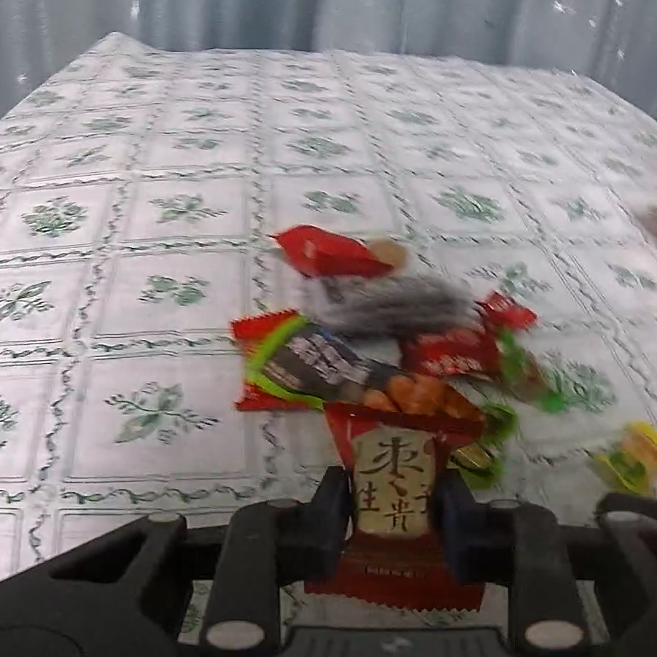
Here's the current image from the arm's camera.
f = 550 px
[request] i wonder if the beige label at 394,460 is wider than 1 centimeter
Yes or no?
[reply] yes
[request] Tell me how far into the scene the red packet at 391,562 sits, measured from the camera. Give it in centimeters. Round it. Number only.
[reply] 13
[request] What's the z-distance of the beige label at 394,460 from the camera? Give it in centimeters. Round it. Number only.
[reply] 14
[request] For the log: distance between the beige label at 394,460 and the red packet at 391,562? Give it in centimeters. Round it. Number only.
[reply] 3
